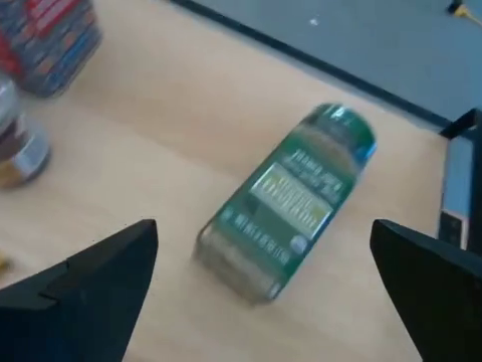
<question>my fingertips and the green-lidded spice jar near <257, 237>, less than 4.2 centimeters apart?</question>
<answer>yes</answer>
